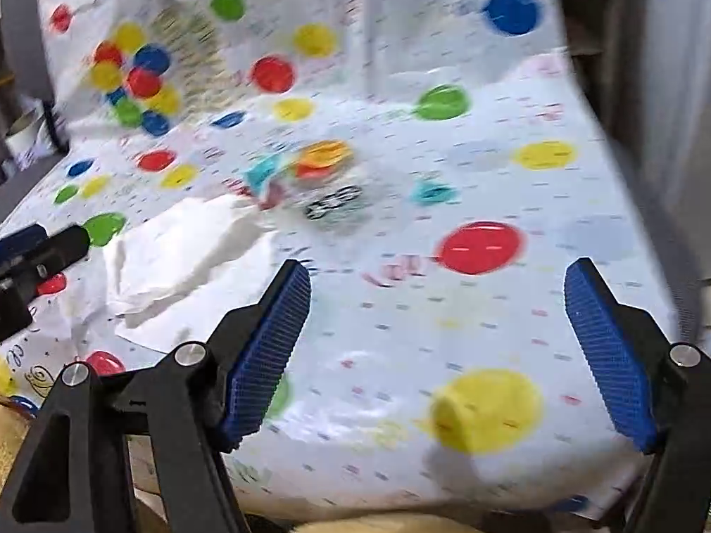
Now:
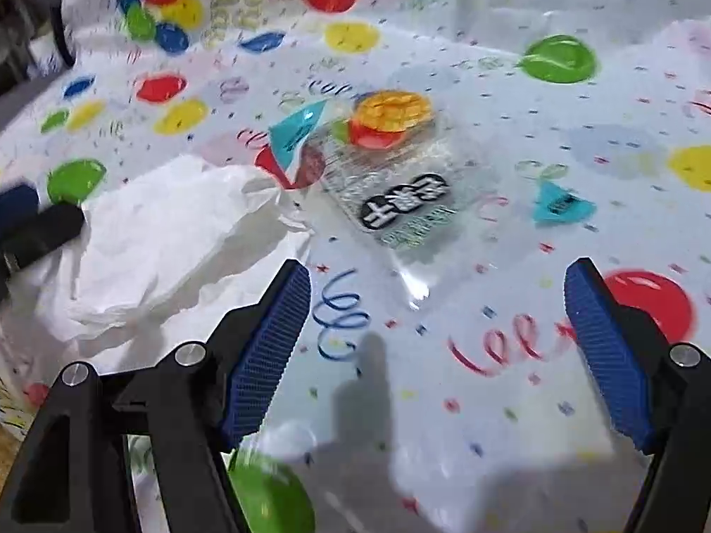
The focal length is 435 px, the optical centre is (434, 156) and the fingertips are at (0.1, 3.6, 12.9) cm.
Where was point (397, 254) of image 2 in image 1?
[332, 235]
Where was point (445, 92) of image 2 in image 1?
[362, 138]
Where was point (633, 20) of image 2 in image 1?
[495, 64]
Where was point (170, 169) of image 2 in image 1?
[179, 207]
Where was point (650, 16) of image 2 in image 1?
[507, 59]
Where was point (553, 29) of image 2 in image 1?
[437, 82]
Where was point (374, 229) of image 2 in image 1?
[315, 219]
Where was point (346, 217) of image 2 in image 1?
[299, 216]
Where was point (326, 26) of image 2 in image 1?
[275, 103]
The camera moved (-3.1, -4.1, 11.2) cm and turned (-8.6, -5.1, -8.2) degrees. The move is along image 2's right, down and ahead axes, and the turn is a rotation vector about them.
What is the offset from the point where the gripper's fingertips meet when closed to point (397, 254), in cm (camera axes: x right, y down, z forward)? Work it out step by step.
In image 1: (332, 235)
Lens distortion: small
Corrected for the turn = (332, 235) rotated by (8.6, 5.1, 8.2) degrees = (368, 156)
Parallax in y = 156 - 254 = -98 px
Pixels from centre = 156 - 156 = 0 px
Depth = (focal length * move down - pixels from centre * move ahead) / parallax = (435 * (-4.1) - 0 * 11.2) / (-98) = (-1783.5 - 0) / (-98) = -1783.5 / (-98) = 18.2 cm
Right of the camera = (x - centre x) * depth / focal length = (397 - 434) * 18.2 / 435 = -1.5 cm
Down from the camera = (y - centre y) * depth / focal length = (254 - 156) * 18.2 / 435 = 4.1 cm
Offset = (right, down, depth) - fingertips = (-1.5, 4.1, 18.2) - (0.1, 3.6, 12.9) = (-1.6, 0.5, 5.3) cm
Between the fingers? no
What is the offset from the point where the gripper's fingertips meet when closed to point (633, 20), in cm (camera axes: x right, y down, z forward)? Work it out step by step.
In image 1: (495, 64)
Lens distortion: too large to triangulate
Estimated depth ~ 27.5 cm
Right of the camera ~ 14.2 cm
Down from the camera ~ -9.7 cm
Offset = (right, down, depth) - fingertips = (14.2, -9.7, 27.5) - (0.1, 3.6, 12.9) = (14.1, -13.3, 14.6) cm
Between the fingers? no
